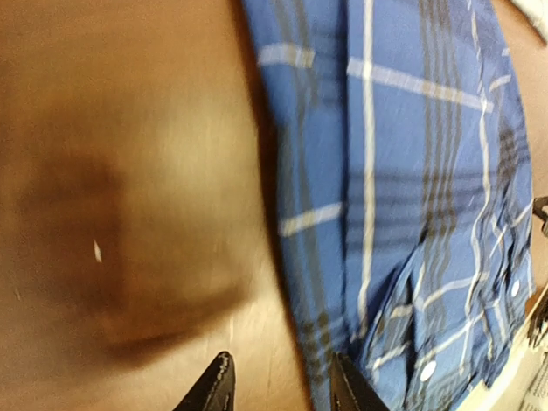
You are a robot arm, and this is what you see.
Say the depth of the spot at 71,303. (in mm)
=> About 86 millimeters from the camera.
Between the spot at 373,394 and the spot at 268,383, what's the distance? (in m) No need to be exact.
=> It's about 0.08 meters.
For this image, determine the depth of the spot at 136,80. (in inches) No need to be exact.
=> Roughly 4 inches from the viewpoint.
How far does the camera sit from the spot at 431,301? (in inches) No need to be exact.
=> It's 6 inches away.
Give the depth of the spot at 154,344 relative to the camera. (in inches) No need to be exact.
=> It's 4 inches away.
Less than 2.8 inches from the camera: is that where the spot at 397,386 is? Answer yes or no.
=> No.
